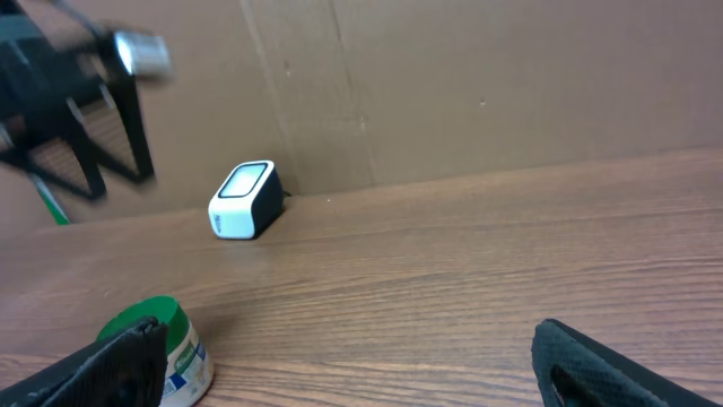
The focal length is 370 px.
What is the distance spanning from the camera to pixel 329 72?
586 mm

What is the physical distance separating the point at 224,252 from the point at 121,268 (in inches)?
7.41

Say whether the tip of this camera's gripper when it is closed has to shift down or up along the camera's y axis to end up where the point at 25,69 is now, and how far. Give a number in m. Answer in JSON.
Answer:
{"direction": "up", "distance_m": 0.113}

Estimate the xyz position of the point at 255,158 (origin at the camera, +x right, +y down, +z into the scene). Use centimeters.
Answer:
(-19.5, -8.2, 70.0)

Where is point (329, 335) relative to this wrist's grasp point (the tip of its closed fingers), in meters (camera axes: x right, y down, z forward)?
(-0.028, 0.095, 0.262)

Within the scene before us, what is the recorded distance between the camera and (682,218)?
38.7 cm

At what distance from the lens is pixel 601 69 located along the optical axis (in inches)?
19.46

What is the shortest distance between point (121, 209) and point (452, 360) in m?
0.877

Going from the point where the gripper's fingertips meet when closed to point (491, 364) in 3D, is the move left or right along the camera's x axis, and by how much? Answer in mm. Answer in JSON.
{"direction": "right", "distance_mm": 106}

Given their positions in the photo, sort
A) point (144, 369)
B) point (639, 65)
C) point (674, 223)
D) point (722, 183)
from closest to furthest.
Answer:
point (144, 369)
point (674, 223)
point (722, 183)
point (639, 65)

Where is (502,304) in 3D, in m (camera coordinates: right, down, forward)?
(0.134, 0.095, 0.339)

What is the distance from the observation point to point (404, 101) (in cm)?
57.9

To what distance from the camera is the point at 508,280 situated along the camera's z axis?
0.365 metres

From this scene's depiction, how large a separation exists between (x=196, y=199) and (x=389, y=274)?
54.4 cm

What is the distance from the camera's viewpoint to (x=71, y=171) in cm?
29.4

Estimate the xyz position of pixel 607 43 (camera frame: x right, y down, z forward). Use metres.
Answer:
(0.329, -0.209, 0.479)

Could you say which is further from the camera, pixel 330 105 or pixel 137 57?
pixel 330 105

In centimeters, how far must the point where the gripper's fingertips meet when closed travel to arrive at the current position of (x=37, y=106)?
23.2

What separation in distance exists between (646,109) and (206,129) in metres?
0.719

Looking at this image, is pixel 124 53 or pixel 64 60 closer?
pixel 64 60

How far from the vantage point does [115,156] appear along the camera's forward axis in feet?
0.806

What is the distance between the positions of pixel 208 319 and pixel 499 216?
0.379 meters

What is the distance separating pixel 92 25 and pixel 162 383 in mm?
802

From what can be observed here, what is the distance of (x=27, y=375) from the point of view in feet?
1.338

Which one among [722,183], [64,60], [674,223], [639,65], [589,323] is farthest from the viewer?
[639,65]

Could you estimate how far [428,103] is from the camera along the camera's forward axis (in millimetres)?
571

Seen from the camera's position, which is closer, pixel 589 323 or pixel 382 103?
pixel 589 323
